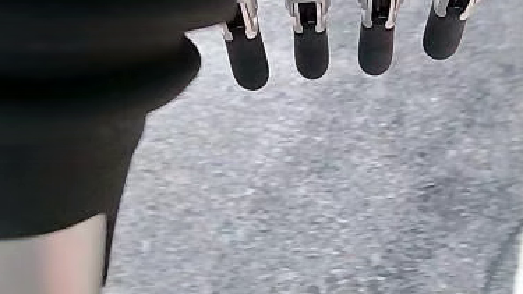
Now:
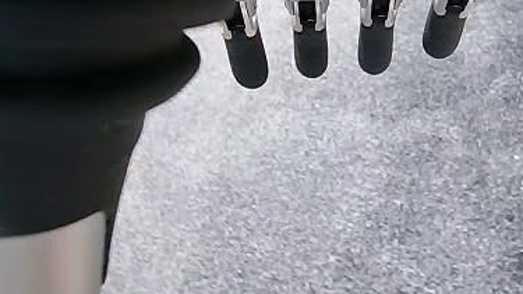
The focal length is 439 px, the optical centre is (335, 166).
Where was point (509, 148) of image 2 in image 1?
[428, 90]
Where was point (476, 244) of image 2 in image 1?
[388, 178]
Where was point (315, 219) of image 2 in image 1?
[235, 154]
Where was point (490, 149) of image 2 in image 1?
[410, 91]
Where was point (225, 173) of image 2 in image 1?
hidden
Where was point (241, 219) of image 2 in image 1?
[156, 150]
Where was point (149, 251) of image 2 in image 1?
hidden
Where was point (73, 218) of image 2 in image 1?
on the gripper
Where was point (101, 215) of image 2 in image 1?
on the gripper
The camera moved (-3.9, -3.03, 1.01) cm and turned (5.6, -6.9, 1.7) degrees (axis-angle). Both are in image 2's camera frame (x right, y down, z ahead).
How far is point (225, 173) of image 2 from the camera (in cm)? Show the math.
Same point in image 1: hidden, so can't triangulate
Depth: about 67.0 cm
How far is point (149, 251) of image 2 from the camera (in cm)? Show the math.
Same point in image 1: hidden, so can't triangulate
Depth: about 62.2 cm
